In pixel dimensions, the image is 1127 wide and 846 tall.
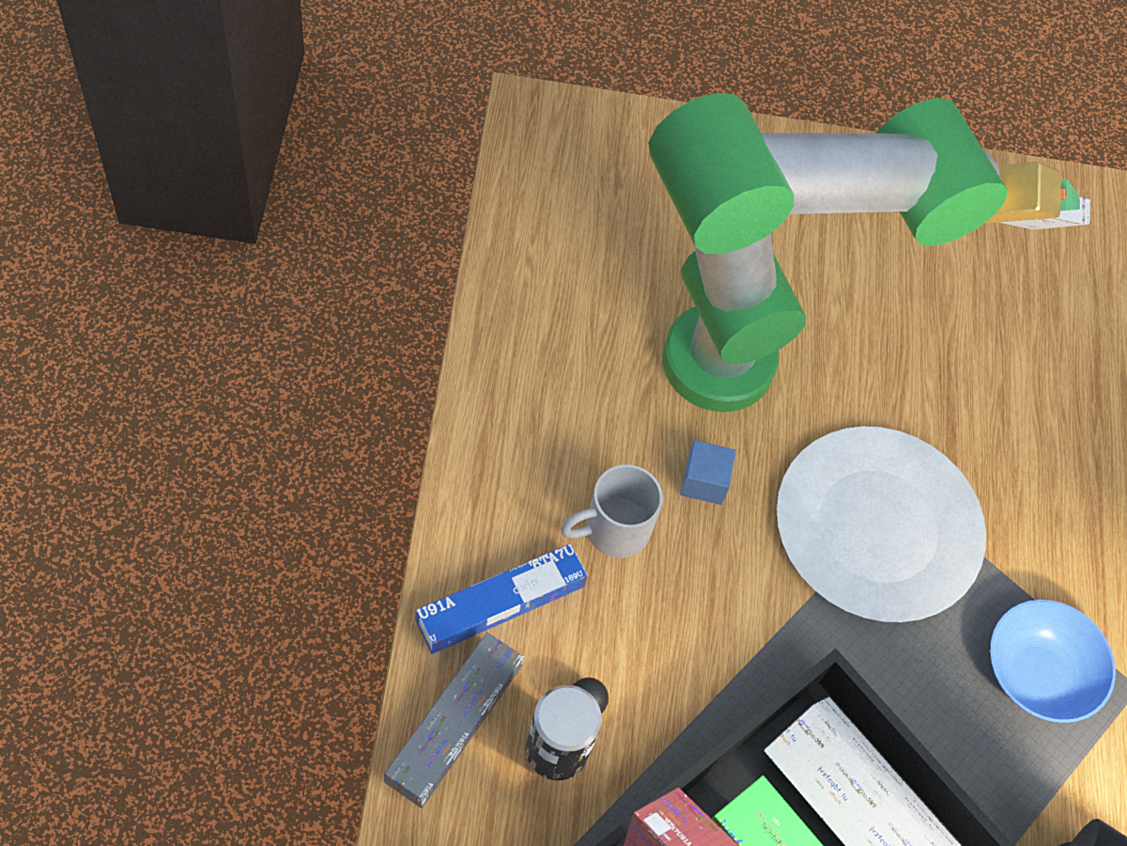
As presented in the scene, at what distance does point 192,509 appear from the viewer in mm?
2469

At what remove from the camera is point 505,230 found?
188.9 centimetres

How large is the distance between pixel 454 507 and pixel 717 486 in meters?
0.295

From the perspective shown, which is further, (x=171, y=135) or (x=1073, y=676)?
(x=171, y=135)

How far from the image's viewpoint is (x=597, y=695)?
5.197 ft

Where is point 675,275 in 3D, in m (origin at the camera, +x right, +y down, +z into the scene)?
(0.138, -0.181, 1.883)

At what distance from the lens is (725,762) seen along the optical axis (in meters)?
1.603

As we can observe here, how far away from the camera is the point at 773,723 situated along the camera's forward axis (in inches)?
64.10

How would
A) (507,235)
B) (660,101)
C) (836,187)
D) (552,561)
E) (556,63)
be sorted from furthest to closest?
(556,63), (660,101), (507,235), (552,561), (836,187)

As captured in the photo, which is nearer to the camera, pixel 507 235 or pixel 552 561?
pixel 552 561

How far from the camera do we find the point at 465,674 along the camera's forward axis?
1.584 meters

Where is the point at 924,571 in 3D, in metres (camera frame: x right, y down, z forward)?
(0.408, 0.167, 1.725)

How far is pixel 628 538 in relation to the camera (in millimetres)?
1653

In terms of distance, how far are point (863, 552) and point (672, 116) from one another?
57.9 cm

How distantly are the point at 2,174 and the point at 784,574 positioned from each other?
172.5cm

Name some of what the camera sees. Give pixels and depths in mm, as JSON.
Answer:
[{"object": "box", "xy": [501, 598], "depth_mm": 1630}, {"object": "can", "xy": [563, 732], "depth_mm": 1480}]

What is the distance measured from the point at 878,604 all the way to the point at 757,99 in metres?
1.530

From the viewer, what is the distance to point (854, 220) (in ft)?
6.391
